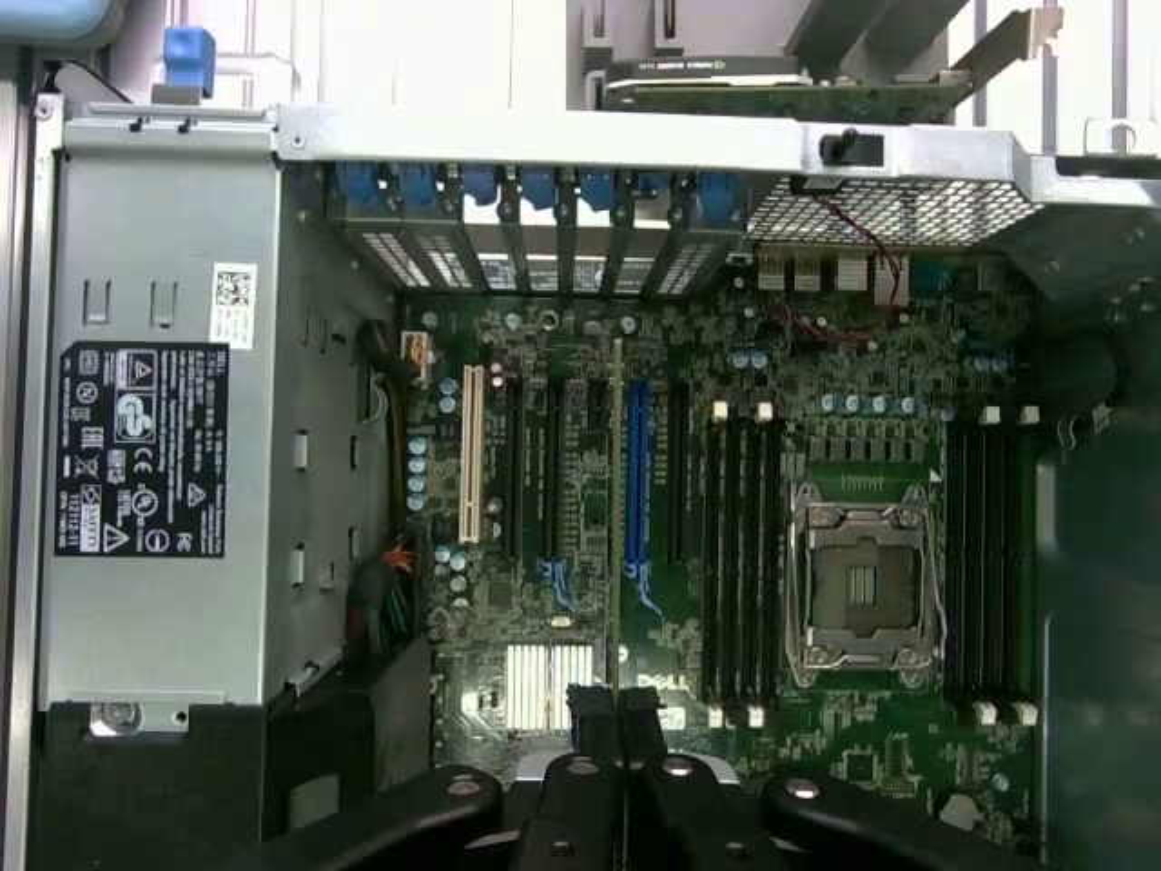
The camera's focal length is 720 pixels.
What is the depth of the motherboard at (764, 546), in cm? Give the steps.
Physical size ≈ 30.9 cm
Opposite edges: (418, 546), (1029, 546)
Size in pixels = 1029 − 418 = 611 px
Depth = focal length × physical size / size in pixels = 720 × 30.9 / 611 = 36.4 cm
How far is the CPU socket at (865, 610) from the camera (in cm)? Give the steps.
Physical size ≈ 8.3 cm
Opposite edges: (865, 505), (865, 670)
Size in pixels = 670 − 505 = 165 px
Depth = focal length × physical size / size in pixels = 720 × 8.3 / 165 = 36.2 cm
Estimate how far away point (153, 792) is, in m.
0.208
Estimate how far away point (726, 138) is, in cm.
21.4
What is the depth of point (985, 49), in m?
0.293
